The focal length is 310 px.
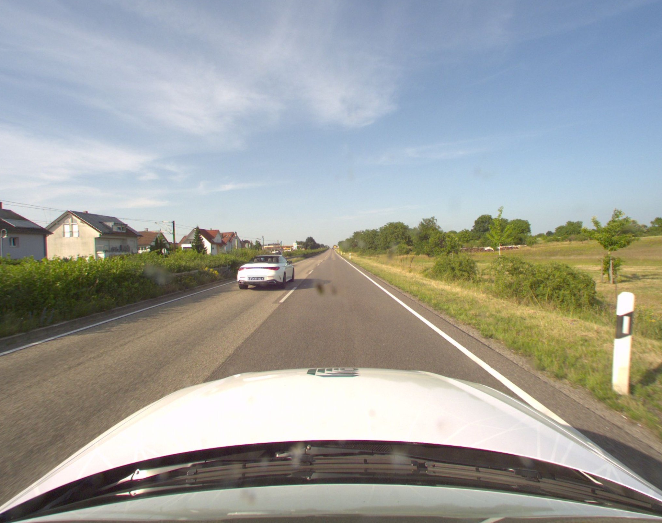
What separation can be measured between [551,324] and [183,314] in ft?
26.7

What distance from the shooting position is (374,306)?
8610mm

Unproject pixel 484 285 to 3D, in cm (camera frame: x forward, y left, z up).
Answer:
(1566, -759, -115)

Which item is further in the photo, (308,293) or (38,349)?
(308,293)

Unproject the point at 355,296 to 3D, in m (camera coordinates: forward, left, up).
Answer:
(10.48, -0.81, -1.12)

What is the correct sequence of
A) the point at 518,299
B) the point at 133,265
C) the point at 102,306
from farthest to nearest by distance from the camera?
the point at 518,299 > the point at 133,265 > the point at 102,306

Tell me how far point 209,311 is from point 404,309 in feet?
16.3

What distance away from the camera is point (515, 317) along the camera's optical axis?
23.4ft

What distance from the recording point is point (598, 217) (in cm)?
1799

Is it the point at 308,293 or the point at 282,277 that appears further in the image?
the point at 282,277

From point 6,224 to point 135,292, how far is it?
48324 mm

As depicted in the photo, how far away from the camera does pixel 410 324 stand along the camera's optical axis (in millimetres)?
6463

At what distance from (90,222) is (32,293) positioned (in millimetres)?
61853

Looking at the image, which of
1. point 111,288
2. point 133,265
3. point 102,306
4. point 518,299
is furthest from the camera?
point 518,299

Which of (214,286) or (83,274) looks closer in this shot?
(83,274)

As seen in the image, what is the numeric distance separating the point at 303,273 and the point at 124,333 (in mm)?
15271

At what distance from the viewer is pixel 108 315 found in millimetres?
7603

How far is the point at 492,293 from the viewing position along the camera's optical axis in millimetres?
13914

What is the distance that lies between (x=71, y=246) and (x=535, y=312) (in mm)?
69276

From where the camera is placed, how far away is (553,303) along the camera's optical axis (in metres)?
10.6

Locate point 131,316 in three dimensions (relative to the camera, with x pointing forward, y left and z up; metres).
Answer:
(7.57, 4.79, -1.31)

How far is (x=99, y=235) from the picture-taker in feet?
181

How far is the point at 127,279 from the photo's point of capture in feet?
30.4
